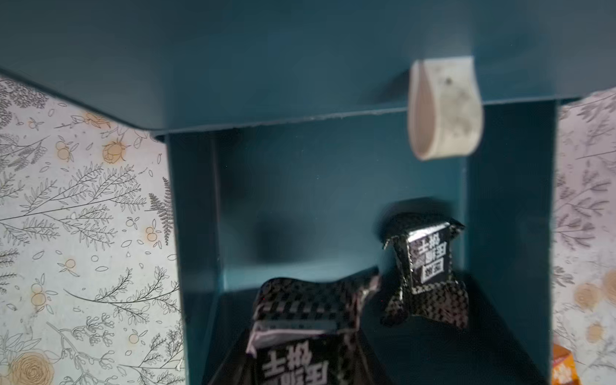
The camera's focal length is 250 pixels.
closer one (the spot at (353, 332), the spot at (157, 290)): spot at (353, 332)
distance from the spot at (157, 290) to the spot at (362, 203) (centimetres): 21
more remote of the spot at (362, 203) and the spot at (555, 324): spot at (555, 324)
